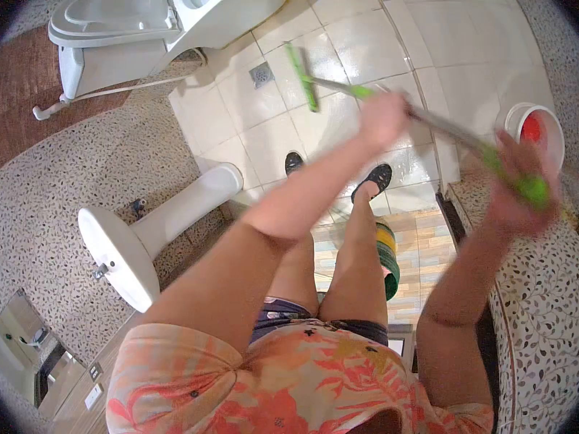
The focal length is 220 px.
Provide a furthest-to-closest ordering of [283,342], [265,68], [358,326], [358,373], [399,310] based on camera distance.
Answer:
[399,310], [265,68], [358,326], [283,342], [358,373]

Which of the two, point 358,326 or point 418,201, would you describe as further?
point 418,201

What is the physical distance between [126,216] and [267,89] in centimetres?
90.2

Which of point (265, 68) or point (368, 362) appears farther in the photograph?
point (265, 68)

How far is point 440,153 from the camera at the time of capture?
673 millimetres

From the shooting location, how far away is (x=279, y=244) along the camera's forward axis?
263 millimetres

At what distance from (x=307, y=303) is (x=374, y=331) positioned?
172 mm

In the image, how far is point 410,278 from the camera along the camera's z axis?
1.21 m

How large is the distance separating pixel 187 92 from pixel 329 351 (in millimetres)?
1373

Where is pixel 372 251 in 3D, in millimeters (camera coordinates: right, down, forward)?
(228, 96, 579)

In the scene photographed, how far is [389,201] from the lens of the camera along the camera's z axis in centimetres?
97.4

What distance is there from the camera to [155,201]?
1.02m

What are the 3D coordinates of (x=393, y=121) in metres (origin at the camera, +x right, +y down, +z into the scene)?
(0.145, -0.135, 0.265)

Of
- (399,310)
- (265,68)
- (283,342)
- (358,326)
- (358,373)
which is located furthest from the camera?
(399,310)

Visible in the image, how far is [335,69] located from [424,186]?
0.63m

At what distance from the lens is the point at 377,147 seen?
270 millimetres

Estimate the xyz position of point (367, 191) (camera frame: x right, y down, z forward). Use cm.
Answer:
(33.2, -10.9, 90.9)

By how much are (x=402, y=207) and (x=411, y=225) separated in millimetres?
129

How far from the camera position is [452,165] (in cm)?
66.5

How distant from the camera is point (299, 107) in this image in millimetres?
896

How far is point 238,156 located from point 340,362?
113.2 centimetres

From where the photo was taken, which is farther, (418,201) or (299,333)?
(418,201)

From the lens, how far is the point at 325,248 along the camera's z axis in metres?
1.33
